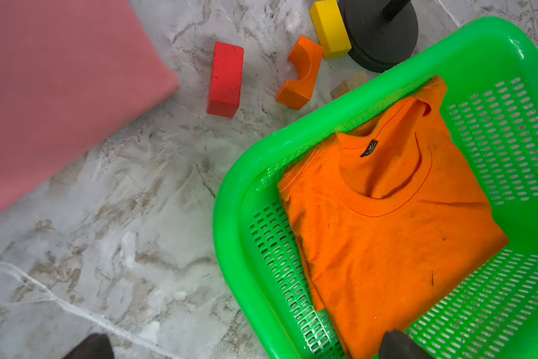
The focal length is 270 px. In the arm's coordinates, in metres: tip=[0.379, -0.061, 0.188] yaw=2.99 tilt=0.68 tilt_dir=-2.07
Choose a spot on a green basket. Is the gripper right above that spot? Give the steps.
Green basket: at (492, 330)
Where the gripper would land: (201, 276)
Error right in the image ≈ 0.260 m
Error up in the image ≈ -0.045 m
Image right, in the arm's axes = (cos(yaw), sin(yaw)) = (cos(2.99), sin(2.99)) = (-0.989, 0.151)
Image up, in the arm's axes = (-sin(yaw), cos(yaw)) = (-0.151, -0.989)
Move = error right × image right + error up × image up = 0.260 × (-0.989, 0.151) + (-0.045) × (-0.151, -0.989) = (-0.250, 0.084) m
New position = tip + move = (0.379, -0.061) + (-0.250, 0.084) = (0.129, 0.023) m
Distance to move = √((-0.250)² + 0.084²) = 0.264 m
Lined up (within 0.02 m)? 0.264 ≥ 0.02, so no
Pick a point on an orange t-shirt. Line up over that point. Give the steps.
Orange t-shirt: at (386, 205)
Where the gripper would land: (201, 276)
Error right in the image ≈ 0.184 m
Error up in the image ≈ 0.065 m
Image right, in the arm's axes = (cos(yaw), sin(yaw)) = (cos(2.99), sin(2.99)) = (-0.989, 0.151)
Image up, in the arm's axes = (-sin(yaw), cos(yaw)) = (-0.151, -0.989)
Move = error right × image right + error up × image up = 0.184 × (-0.989, 0.151) + 0.065 × (-0.151, -0.989) = (-0.192, -0.037) m
New position = tip + move = (0.379, -0.061) + (-0.192, -0.037) = (0.187, -0.098) m
Distance to move = √((-0.192)² + (-0.037)²) = 0.196 m
Already lined up (within 0.02 m)? 0.196 ≥ 0.02, so no
